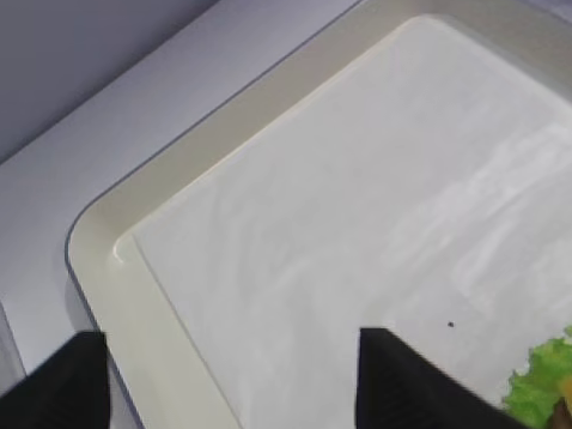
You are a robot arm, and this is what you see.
tool tip to the lettuce, distance please Approximately 0.137 meters
